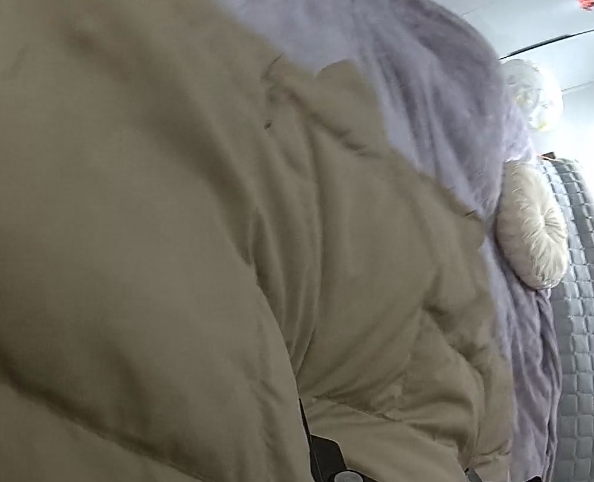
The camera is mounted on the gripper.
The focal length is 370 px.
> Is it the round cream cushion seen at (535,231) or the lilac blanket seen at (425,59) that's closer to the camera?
The lilac blanket
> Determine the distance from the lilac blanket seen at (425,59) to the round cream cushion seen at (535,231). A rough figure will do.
51 cm
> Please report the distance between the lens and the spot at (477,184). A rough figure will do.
79 cm
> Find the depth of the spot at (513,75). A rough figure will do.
171 cm
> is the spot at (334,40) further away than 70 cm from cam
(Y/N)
N
